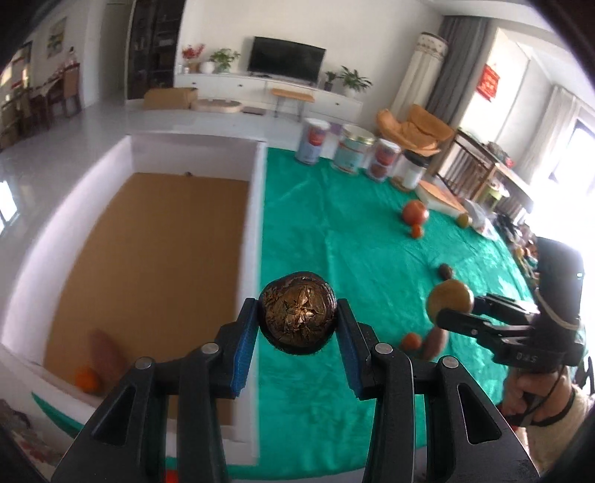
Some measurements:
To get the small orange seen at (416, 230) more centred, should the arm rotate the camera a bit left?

no

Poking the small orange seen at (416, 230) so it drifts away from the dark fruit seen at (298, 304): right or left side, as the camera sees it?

left

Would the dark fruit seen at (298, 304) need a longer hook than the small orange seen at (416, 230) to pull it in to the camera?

no

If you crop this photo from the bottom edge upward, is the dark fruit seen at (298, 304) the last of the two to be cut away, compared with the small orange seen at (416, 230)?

no

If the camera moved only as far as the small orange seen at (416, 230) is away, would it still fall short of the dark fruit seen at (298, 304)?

no

